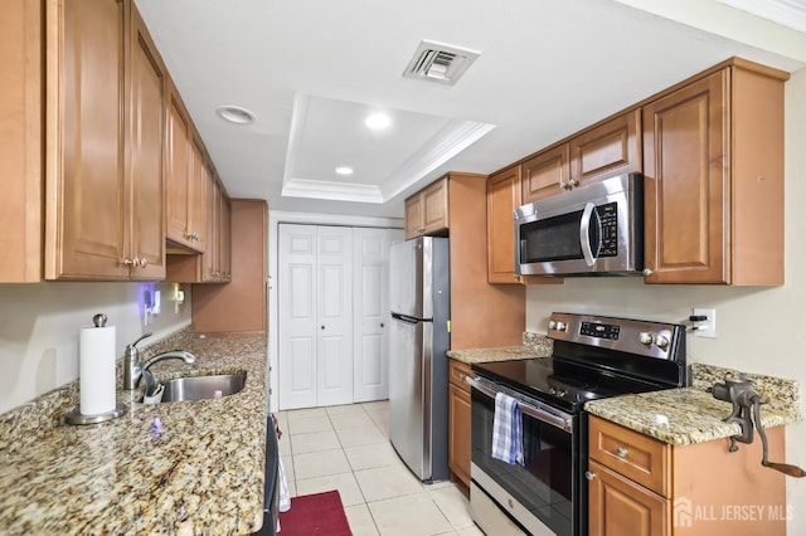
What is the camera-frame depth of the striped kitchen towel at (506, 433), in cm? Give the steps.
Opposite edges: (510, 395), (508, 464)
True size parallel to the image plane ≈ 32.7 cm
Apparent size = sqrt((510 - 508)^2 + (464 - 395)^2) = 69 px
Focal length ≈ 390 px
Distance from the camera = focal length * true size / apparent size = 390 * 32.7 / 69 = 184.8 cm
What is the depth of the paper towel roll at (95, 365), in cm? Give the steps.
Opposite edges: (97, 327), (97, 415)
True size parallel to the image plane ≈ 27.6 cm
Apparent size = 415 - 327 = 88 px
Distance from the camera = focal length * true size / apparent size = 390 * 27.6 / 88 = 122.3 cm
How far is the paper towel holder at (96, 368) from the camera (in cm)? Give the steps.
Opposite edges: (104, 313), (85, 425)
True size parallel to the image plane ≈ 36.0 cm
Apparent size = sqrt((104 - 85)^2 + (425 - 313)^2) = 114 px
Distance from the camera = focal length * true size / apparent size = 390 * 36.0 / 114 = 123.2 cm
